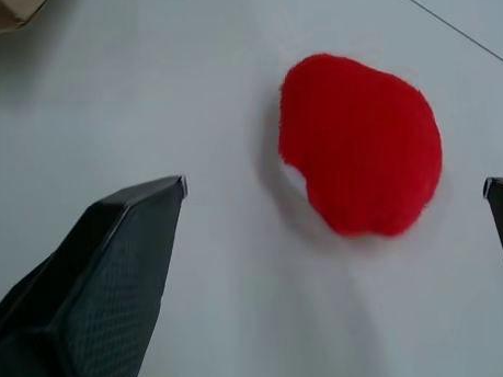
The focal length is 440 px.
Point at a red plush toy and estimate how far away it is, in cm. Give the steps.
Pixel: (363, 145)
Endpoints: (278, 142), (442, 150)
Size in the image = sqrt((442 - 278)^2 + (150 - 142)^2) = 164 px
Real size ≈ 6.3 cm
Depth = focal length * real size / size in the image = 440 * 6.3 / 164 = 16.9 cm
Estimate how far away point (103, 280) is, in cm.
6.2
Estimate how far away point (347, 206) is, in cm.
15.4
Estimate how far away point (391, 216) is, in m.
0.154
